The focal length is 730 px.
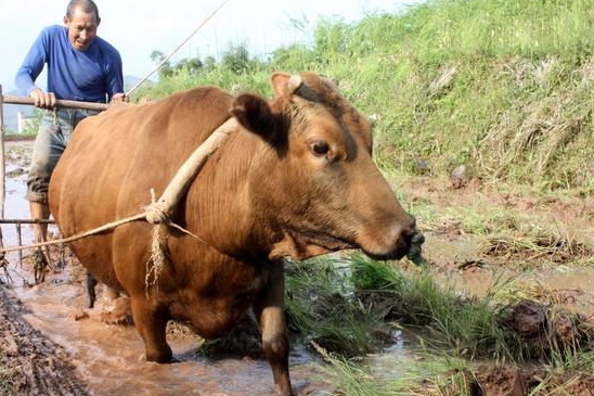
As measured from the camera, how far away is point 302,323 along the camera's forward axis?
4.73 metres

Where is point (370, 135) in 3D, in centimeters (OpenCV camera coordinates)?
(33, -29, 330)

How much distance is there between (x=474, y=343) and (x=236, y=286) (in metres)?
1.54

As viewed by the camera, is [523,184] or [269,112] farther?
[523,184]

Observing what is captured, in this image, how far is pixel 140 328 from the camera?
4049 mm

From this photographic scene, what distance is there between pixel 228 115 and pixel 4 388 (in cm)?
174

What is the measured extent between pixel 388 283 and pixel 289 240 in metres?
2.01

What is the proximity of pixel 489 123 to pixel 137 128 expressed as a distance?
654 cm

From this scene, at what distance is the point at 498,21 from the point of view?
10950 millimetres

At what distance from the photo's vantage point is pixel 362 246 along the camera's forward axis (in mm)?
3097

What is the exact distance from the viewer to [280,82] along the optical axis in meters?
3.37

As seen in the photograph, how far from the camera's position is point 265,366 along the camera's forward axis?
4.36m

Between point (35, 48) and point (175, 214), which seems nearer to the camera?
point (175, 214)

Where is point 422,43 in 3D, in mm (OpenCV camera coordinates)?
(1985, -2441, 11533)

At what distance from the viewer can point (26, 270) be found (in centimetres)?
681

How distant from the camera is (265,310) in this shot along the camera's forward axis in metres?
3.76

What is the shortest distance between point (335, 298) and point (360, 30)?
32.0ft

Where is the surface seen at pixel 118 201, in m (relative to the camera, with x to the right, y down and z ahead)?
(-0.94, 0.02, 3.82)

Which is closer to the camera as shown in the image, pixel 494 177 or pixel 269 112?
pixel 269 112

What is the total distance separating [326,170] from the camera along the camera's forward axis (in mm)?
3142

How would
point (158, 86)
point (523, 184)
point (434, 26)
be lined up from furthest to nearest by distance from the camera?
1. point (158, 86)
2. point (434, 26)
3. point (523, 184)

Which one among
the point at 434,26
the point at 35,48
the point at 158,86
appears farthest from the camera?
the point at 158,86

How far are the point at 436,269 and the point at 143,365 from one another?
2.68 meters
